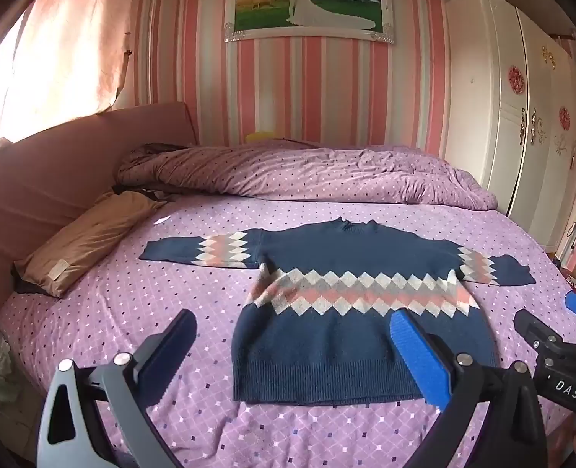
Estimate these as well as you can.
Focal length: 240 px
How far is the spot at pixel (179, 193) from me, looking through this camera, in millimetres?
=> 1127 millimetres.
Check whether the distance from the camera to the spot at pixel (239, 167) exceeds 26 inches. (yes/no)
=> yes
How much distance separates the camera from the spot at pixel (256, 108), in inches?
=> Looks like 68.5 inches.
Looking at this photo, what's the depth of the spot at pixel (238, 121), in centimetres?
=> Roughly 181.1 centimetres.
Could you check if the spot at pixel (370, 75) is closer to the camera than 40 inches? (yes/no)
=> no
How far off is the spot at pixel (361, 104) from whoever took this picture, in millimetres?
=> 1616 millimetres from the camera.
